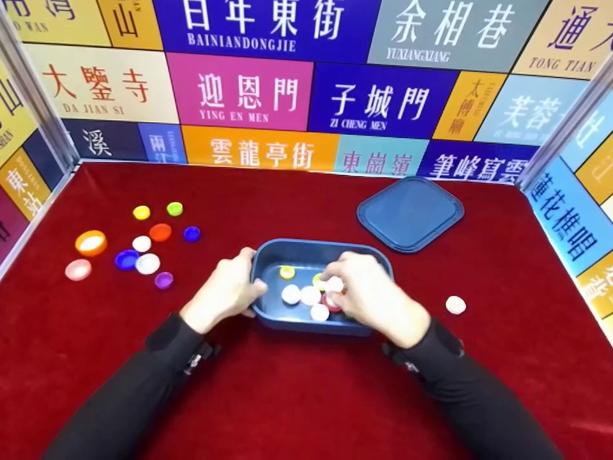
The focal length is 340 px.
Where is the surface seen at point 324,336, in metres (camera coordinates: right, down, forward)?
(0.030, 0.180, 0.569)

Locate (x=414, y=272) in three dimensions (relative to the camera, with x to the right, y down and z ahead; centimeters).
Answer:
(21.4, 8.4, 67.7)

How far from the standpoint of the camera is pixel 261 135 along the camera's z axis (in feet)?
2.77

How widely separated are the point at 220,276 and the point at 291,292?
6.00 inches

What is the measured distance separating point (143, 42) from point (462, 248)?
0.78 meters

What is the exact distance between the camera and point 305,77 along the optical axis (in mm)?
737

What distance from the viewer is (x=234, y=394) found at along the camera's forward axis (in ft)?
1.65

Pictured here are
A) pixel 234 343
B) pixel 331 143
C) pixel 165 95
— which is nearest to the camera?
pixel 234 343

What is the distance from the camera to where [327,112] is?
2.627ft

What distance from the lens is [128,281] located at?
610 millimetres

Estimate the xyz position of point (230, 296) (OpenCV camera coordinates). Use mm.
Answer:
(-108, 95, 475)

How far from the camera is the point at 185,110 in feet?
2.59

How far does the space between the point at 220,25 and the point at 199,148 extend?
0.30 m

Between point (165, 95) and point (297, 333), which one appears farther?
point (165, 95)

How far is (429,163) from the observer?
923mm

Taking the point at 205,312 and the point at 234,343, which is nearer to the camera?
the point at 205,312

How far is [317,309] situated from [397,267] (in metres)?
0.20

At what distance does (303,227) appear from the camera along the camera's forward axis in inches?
29.36

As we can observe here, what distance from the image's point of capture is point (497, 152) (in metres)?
0.91

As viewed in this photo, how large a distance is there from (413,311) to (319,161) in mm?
539

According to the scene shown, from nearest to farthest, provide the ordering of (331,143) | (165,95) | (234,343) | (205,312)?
(205,312), (234,343), (165,95), (331,143)

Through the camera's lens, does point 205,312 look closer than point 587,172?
Yes

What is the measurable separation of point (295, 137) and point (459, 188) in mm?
429
